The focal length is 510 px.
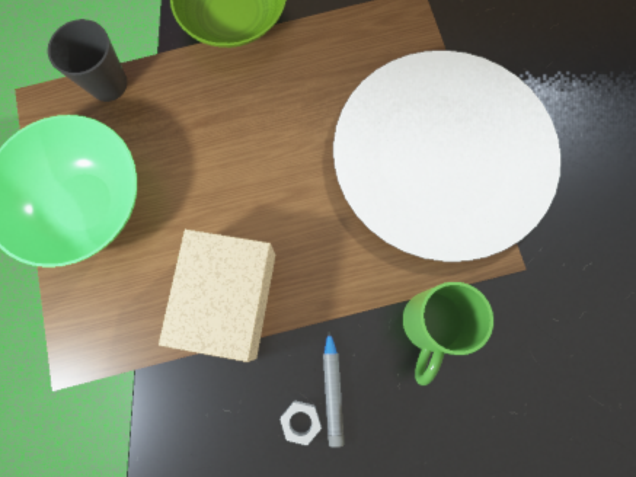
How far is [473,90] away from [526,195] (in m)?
0.146

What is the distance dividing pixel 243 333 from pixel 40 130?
34.4 centimetres

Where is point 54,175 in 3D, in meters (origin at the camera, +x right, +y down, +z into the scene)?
(-0.329, -0.079, 0.614)

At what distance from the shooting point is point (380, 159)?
2.048ft

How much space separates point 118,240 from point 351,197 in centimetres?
28.7

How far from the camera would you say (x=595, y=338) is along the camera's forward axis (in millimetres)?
592

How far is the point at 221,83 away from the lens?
2.123 feet

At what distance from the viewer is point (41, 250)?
57.3 cm

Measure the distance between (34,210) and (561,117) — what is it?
2.165 feet

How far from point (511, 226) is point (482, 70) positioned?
0.656 feet

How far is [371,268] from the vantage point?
23.73 inches

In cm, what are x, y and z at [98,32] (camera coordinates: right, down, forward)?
(-26.2, -24.5, 58.0)

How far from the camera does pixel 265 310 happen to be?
0.593 m

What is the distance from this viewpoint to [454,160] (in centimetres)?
62.5

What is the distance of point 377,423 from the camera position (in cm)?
57.3

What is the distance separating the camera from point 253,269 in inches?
20.60

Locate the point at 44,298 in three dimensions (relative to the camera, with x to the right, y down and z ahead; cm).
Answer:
(-32.7, 7.2, 59.3)
